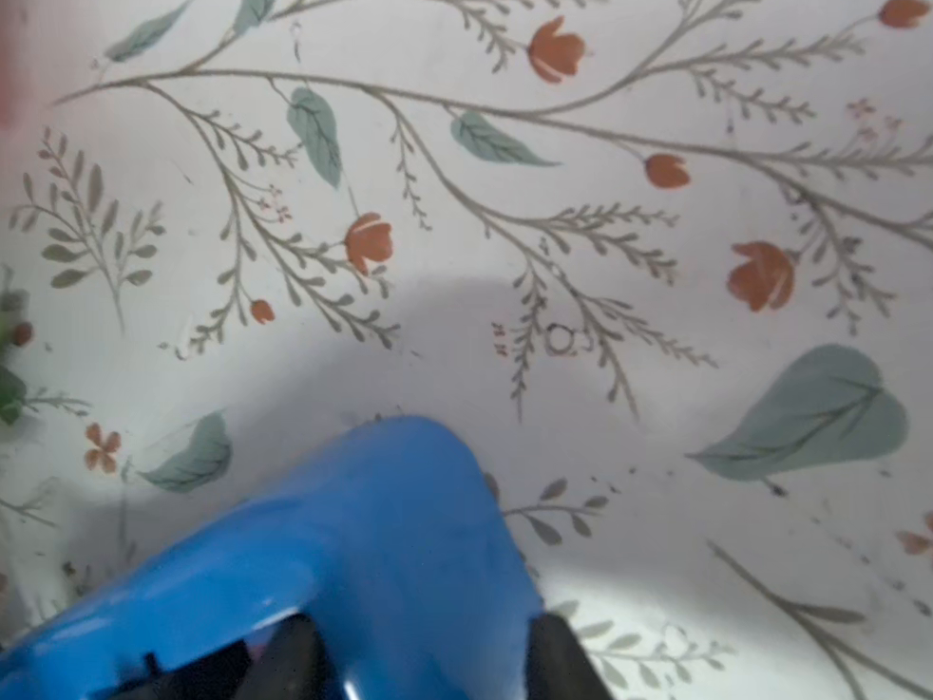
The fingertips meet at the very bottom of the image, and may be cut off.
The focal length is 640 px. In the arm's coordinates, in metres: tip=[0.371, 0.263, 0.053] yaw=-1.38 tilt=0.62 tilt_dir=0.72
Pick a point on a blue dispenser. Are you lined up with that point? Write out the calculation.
Blue dispenser: at (372, 546)
Going straight down, the gripper lands at: (429, 655)
Offset right in the picture ≈ -0.010 m
Offset up in the picture ≈ 0.014 m
Picture right, in the arm's axes = (cos(yaw), sin(yaw)) = (cos(-1.38), sin(-1.38)) = (0.190, -0.982)
Picture up, in the arm's axes = (-sin(yaw), cos(yaw)) = (0.982, 0.190)
Move = offset right × picture right + offset up × picture up = -0.010 × (0.190, -0.982) + 0.014 × (0.982, 0.190) = (0.012, 0.012) m
New position = tip + move = (0.371, 0.263) + (0.012, 0.012) = (0.383, 0.275) m
Distance to move = √(0.012² + 0.012²) = 0.017 m
Lined up (within 0.02 m)? 0.017 < 0.02, so yes
